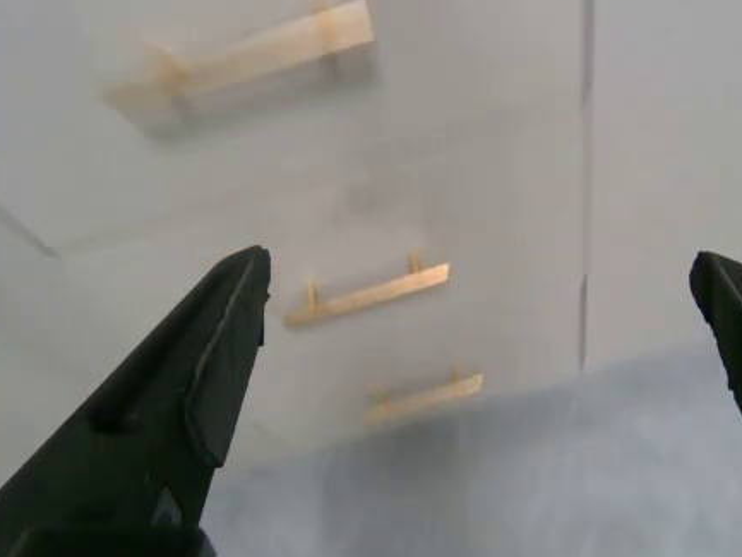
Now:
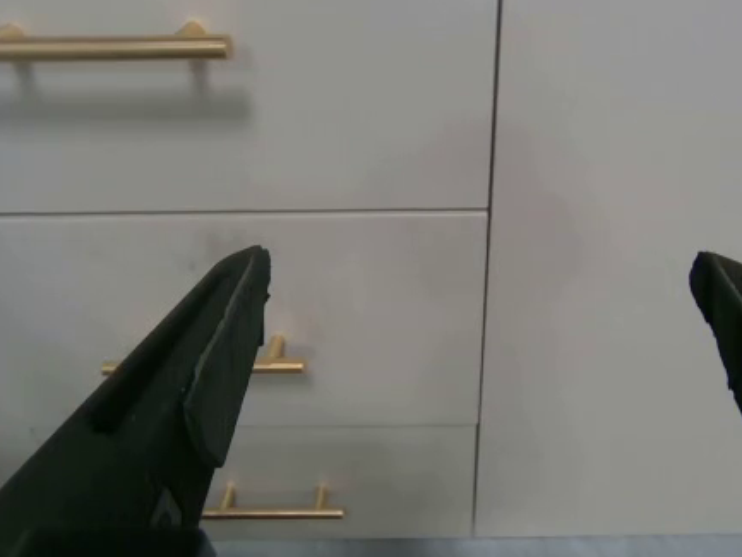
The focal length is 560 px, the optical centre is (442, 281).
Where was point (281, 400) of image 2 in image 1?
[431, 333]
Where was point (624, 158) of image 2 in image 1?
[686, 70]
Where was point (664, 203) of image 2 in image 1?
[718, 95]
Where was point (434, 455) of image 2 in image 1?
[551, 342]
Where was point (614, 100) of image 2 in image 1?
[676, 29]
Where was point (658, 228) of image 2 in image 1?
[715, 116]
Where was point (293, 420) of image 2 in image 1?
[441, 346]
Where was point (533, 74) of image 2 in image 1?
[614, 28]
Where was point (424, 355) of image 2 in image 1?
[541, 266]
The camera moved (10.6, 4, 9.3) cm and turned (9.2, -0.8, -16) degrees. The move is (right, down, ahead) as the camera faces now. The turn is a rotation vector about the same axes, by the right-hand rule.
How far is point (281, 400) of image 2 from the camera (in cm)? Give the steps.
In image 1: (431, 333)
Lens distortion: small
With the camera's turn undone = (431, 333) rotated by (-9.2, 0.8, 16) degrees = (412, 420)
Shift in x = 412 - 281 = 131 px
Pixels from centre = 412 - 442 = -30 px
Depth = (focal length * move right - pixels from centre * move ahead) / shift = (560 * 10.6 - (-30) * 9.3) / 131 = (5936 - (-279)) / 131 = 6215 / 131 = 47.4 cm
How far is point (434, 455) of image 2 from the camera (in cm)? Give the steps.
In image 1: (551, 342)
Lens distortion: small
With the camera's turn undone = (551, 342) rotated by (-9.2, 0.8, 16) degrees = (528, 465)
Shift in x = 528 - 434 = 94 px
Pixels from centre = 528 - 442 = 86 px
Depth = (focal length * move right - pixels from centre * move ahead) / shift = (560 * 10.6 - 86 * 9.3) / 94 = (5936 - 799.8) / 94 = 5136.2 / 94 = 54.6 cm
